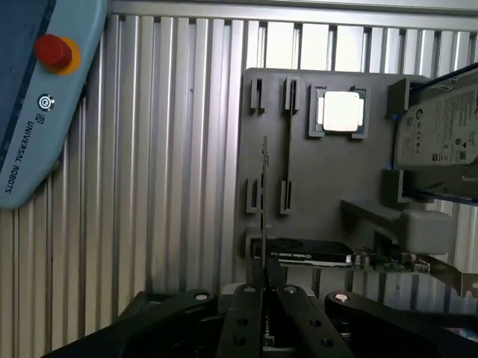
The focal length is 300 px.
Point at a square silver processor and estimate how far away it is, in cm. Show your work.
Pixel: (340, 108)
Endpoints: (317, 111), (363, 112)
Size in the image = √((363 - 317)² + (112 - 111)²) = 46 px
Real size ≈ 4.9 cm
Distance from the camera = focal length × real size / size in the image = 300 × 4.9 / 46 = 32.0 cm
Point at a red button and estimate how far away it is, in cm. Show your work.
Pixel: (52, 50)
Endpoints: (46, 65), (60, 38)
Size in the image = √((60 - 46)² + (65 - 38)²) = 30 px
Real size ≈ 2.9 cm
Distance from the camera = focal length × real size / size in the image = 300 × 2.9 / 30 = 29.0 cm
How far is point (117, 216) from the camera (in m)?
0.34
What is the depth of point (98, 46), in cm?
33.1
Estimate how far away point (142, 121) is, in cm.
33.6
